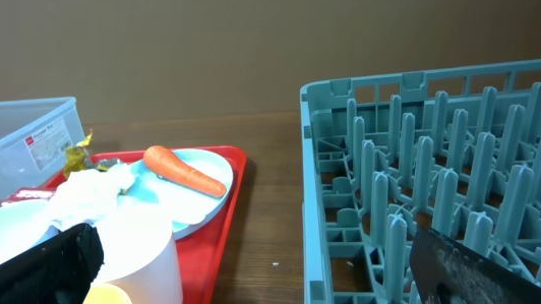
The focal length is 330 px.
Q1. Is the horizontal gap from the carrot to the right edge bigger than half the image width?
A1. yes

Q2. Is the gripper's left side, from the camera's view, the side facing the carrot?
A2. yes

